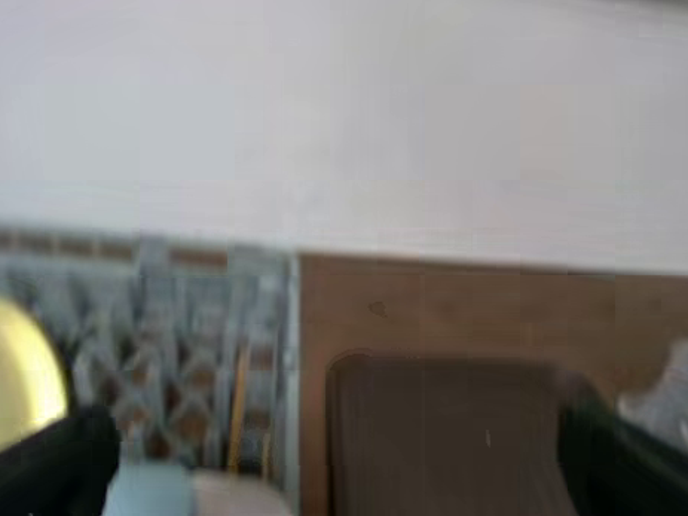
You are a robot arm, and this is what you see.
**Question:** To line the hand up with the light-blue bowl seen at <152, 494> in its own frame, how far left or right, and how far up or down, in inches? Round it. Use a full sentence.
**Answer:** The sideways and vertical offset from the gripper's axis to the light-blue bowl seen at <152, 494> is 4 inches left and 6 inches down.

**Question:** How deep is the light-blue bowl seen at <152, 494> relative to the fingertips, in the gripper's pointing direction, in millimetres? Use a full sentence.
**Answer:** Along where the gripper points, the separation between its tips and the light-blue bowl seen at <152, 494> is 111 millimetres.

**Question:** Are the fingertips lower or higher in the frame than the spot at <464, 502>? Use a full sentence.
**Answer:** In the frame, the fingertips appear higher than the spot at <464, 502>.

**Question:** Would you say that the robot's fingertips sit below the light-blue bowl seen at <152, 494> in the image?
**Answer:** No.

